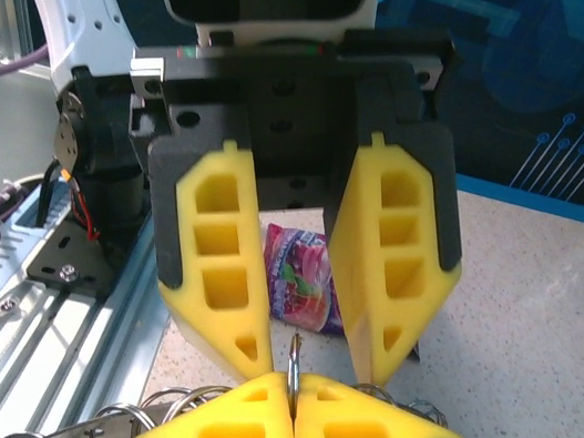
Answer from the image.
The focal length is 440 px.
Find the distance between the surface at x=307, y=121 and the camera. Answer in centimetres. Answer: 13.5 centimetres.
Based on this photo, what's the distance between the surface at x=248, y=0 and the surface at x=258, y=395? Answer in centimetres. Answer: 9.0 centimetres.
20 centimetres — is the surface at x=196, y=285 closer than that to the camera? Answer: Yep.
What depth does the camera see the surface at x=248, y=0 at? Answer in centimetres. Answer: 10.6 centimetres.
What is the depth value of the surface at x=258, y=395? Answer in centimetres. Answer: 8.0 centimetres.
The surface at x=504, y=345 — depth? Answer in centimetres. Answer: 44.1 centimetres.
